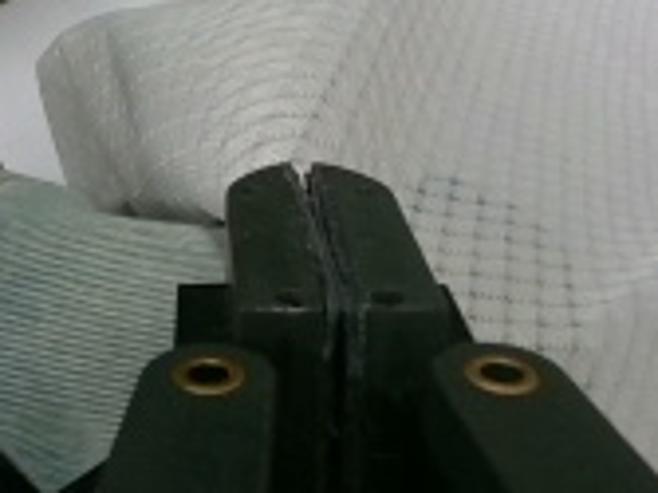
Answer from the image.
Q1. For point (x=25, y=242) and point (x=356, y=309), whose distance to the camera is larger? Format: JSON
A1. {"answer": "point (x=25, y=242)"}

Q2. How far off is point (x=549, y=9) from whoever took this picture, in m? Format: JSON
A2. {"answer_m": 0.348}

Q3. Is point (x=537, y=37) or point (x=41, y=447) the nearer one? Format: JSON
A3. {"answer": "point (x=41, y=447)"}

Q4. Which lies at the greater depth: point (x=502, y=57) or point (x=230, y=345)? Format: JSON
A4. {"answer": "point (x=502, y=57)"}

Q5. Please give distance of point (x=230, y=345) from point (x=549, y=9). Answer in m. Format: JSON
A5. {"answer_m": 0.300}

